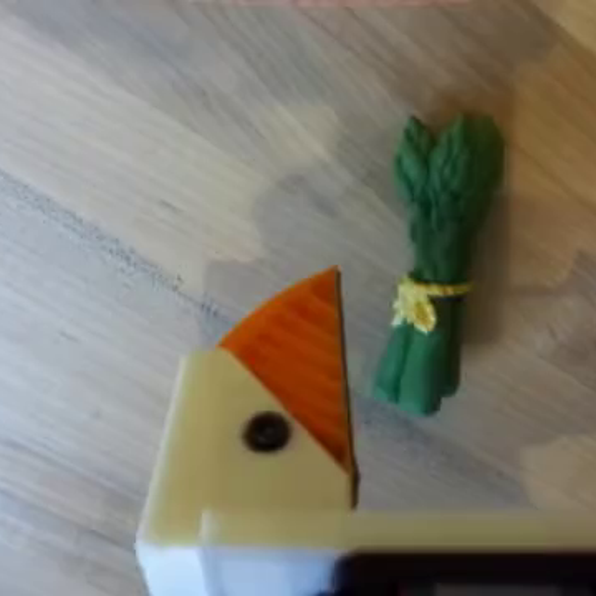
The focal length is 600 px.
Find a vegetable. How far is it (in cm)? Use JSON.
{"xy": [436, 257], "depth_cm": 19.1}
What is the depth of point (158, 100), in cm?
20.2
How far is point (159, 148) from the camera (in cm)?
20.5
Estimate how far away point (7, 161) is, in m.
0.20
